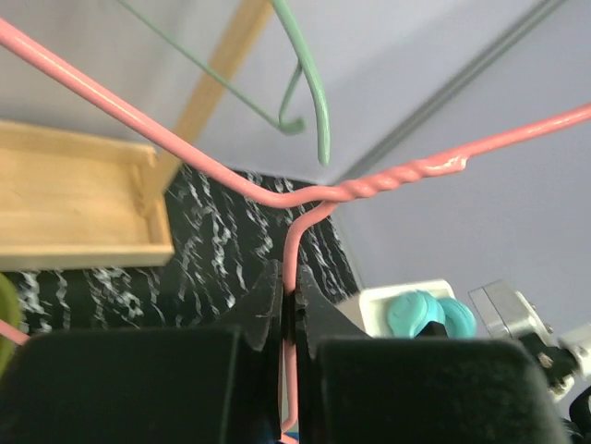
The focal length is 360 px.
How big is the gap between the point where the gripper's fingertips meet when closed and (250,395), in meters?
0.099

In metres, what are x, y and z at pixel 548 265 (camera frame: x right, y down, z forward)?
(0.512, 0.082, 0.723)

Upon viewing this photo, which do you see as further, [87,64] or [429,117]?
[429,117]

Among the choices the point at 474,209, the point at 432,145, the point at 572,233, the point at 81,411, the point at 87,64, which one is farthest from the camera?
the point at 432,145

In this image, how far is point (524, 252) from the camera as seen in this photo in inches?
29.80

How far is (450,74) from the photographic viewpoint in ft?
2.805

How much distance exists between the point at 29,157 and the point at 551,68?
1.005 metres

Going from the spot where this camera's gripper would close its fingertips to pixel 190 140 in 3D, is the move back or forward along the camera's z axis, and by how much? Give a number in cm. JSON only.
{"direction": "forward", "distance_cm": 38.7}

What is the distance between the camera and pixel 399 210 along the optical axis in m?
0.985

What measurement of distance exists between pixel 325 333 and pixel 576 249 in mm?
815

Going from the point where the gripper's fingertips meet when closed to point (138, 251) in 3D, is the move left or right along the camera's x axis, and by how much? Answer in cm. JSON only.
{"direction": "left", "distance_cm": 25.6}

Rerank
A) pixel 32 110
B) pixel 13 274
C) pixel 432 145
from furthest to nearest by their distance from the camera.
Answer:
pixel 432 145 > pixel 32 110 > pixel 13 274

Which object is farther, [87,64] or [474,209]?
[474,209]

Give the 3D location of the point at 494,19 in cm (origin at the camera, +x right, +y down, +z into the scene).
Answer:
(41.3, -42.9, 74.4)

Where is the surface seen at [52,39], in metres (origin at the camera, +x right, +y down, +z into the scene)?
(-0.346, -0.263, 0.504)

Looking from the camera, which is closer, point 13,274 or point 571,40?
point 13,274

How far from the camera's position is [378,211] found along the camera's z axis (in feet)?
3.404

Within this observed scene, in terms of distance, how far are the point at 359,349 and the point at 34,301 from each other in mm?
621

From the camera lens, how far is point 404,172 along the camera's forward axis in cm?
9.8

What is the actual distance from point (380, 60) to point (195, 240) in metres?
0.534

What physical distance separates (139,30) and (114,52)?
55 mm

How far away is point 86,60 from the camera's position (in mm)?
546

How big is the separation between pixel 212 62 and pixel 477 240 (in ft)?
2.248

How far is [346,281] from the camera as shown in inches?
37.15

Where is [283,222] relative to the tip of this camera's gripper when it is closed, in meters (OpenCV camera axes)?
(-0.033, -0.027, 0.766)

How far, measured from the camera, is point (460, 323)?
57.0 cm

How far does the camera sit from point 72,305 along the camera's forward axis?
537mm
